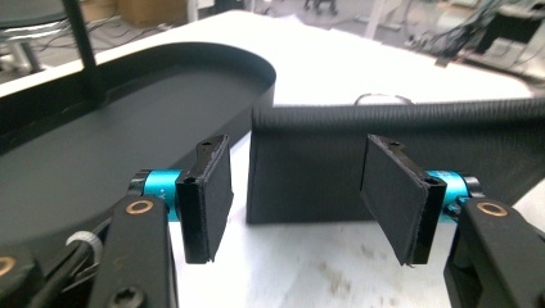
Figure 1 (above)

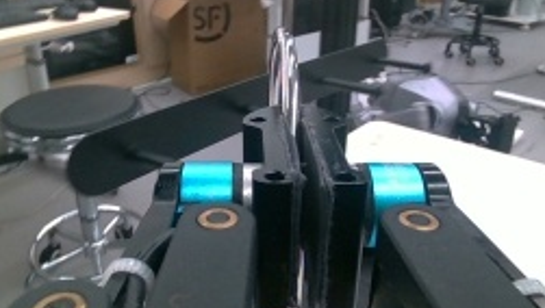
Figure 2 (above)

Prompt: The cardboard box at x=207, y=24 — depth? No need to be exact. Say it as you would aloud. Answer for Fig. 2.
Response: Two thousand three hundred eighty-three millimetres

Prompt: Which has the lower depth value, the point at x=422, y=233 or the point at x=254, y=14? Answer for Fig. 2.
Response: The point at x=422, y=233

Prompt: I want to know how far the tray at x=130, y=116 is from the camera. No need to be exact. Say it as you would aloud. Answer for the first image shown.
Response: Two hundred sixty millimetres

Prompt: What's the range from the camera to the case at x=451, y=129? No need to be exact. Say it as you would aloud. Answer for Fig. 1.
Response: One hundred forty-one millimetres

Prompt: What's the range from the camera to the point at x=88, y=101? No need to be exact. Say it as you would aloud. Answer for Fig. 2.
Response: One thousand seventy-two millimetres

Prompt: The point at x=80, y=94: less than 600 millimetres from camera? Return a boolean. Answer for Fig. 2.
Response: False

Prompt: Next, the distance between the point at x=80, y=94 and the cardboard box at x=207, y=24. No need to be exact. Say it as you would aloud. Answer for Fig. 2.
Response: One thousand three hundred eighty millimetres

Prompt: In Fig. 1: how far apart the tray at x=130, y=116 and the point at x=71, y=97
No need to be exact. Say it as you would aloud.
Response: Fifty-two millimetres

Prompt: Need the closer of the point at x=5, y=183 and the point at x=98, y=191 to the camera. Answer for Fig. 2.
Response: The point at x=98, y=191

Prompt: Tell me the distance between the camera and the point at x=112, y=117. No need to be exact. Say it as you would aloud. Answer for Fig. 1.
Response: Two hundred fifty-five millimetres

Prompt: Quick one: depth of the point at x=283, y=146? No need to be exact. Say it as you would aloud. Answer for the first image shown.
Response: One hundred thirty-four millimetres

